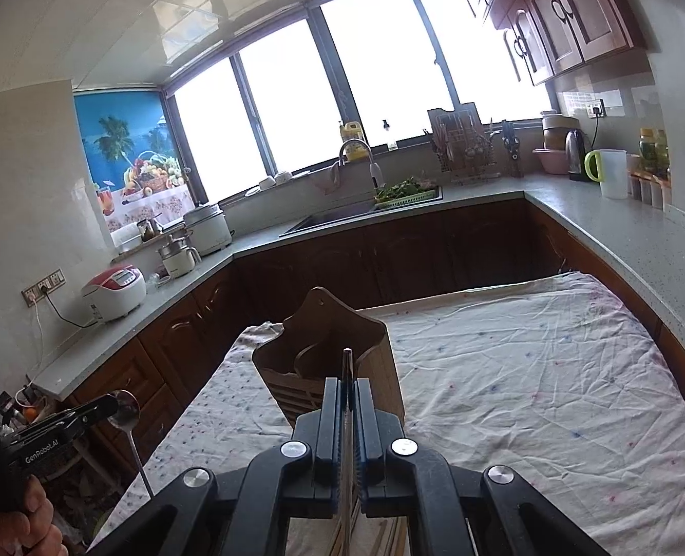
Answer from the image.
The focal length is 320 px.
Which of the two, the spot at pixel (274, 402) or the spot at pixel (419, 178), is further from the camera?
the spot at pixel (419, 178)
How far off is the spot at pixel (363, 151) from whoever took this picture?
5.6ft
Is the spot at pixel (496, 225) at a shallower depth than the spot at pixel (279, 241)?
yes
How far away from the viewer does the spot at pixel (174, 279) sit?
4.9ft
I'd like to know the distance between the spot at pixel (279, 241) and the spot at pixel (496, 225).
3.2ft
For this image, determine the depth of the spot at pixel (270, 353).
1.2ft
